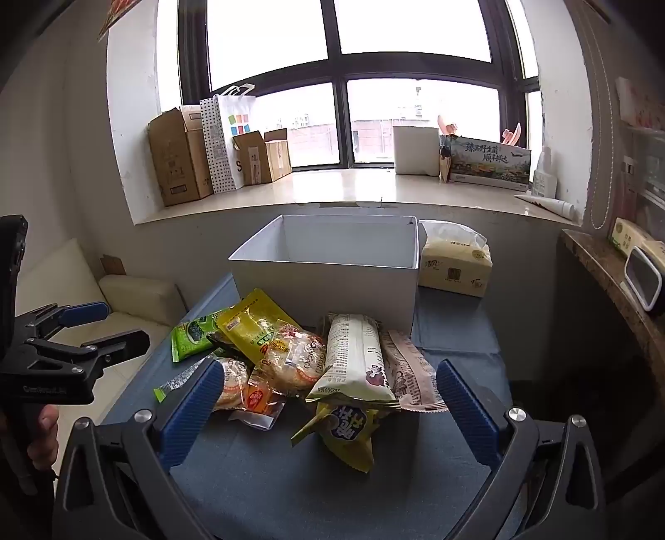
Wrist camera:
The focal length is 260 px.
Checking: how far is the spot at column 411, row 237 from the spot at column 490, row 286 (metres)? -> 0.282 metres
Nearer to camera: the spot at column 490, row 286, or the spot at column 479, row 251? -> the spot at column 479, row 251
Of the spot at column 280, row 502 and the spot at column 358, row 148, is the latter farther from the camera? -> yes
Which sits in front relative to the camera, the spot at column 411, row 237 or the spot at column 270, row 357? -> the spot at column 270, row 357
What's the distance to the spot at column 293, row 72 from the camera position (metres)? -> 0.809 metres
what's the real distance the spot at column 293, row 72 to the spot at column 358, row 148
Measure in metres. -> 0.468 metres
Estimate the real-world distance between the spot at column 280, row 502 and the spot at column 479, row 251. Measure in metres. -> 0.479 metres
